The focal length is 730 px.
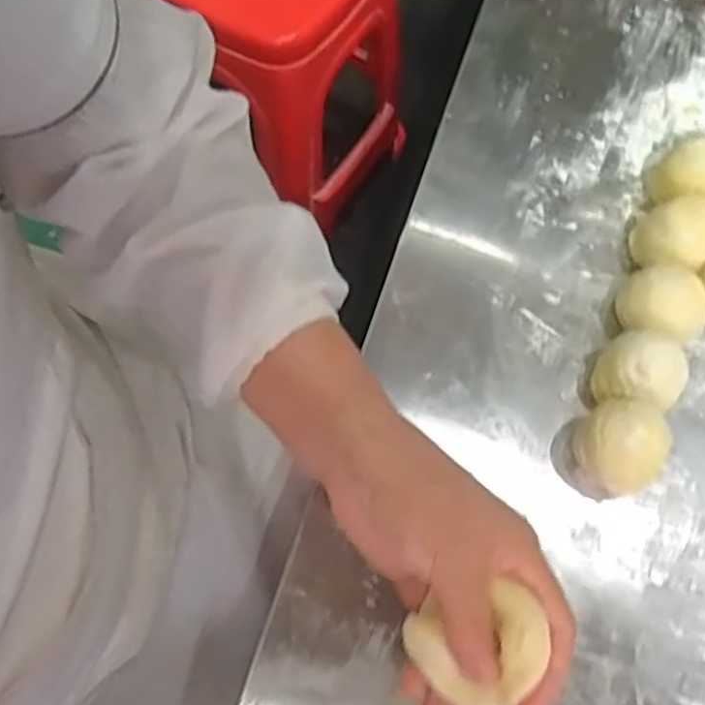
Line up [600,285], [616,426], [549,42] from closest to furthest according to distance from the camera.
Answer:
1. [616,426]
2. [600,285]
3. [549,42]

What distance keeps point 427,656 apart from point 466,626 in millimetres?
24

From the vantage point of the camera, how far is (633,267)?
0.498 meters

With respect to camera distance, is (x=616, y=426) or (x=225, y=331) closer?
(x=225, y=331)

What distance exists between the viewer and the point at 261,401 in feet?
1.201

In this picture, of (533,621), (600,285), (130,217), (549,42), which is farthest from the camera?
(549,42)

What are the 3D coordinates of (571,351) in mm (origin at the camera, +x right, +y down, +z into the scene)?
(142, -1, 477)

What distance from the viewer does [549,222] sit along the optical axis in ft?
1.682

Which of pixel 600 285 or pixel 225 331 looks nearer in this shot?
pixel 225 331

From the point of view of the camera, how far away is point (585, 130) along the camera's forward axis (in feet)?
1.780

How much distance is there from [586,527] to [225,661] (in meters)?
0.253

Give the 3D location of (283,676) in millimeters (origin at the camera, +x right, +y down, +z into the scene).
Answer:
(-39, 180, 402)

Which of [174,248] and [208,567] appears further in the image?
[208,567]

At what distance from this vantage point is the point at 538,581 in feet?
1.101

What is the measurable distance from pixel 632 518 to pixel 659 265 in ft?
0.525

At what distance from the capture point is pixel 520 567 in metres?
0.335

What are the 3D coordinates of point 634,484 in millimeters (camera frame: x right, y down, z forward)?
(161, 76, 418)

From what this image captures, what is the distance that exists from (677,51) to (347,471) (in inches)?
18.09

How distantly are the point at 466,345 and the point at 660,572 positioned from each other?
178mm

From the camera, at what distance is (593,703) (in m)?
0.406

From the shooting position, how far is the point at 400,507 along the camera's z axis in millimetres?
329

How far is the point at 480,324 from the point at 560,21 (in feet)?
0.916

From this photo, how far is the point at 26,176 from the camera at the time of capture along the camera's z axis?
1.228 feet
